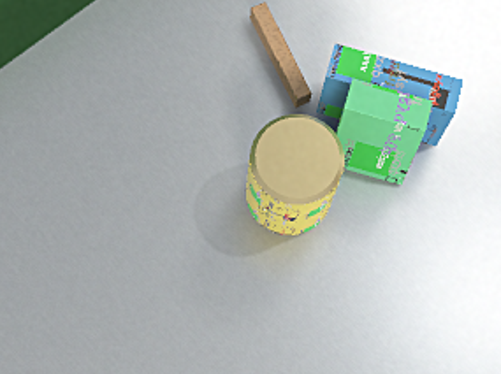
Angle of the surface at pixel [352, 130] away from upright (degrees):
10
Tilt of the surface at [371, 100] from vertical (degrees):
80
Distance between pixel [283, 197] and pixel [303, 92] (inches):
5.8
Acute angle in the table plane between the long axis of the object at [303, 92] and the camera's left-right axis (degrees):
65
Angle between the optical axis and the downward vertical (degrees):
16
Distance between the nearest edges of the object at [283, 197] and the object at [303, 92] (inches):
1.6
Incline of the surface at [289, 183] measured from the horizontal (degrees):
0
